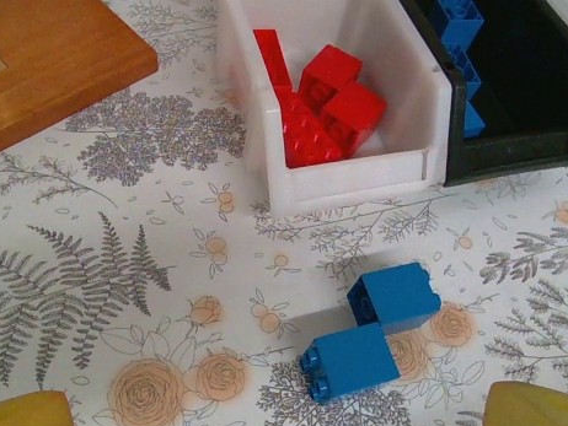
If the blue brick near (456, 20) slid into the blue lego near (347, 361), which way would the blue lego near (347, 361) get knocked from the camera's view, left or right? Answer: Left.
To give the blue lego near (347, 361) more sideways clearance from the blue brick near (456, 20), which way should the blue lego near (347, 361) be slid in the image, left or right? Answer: Left.
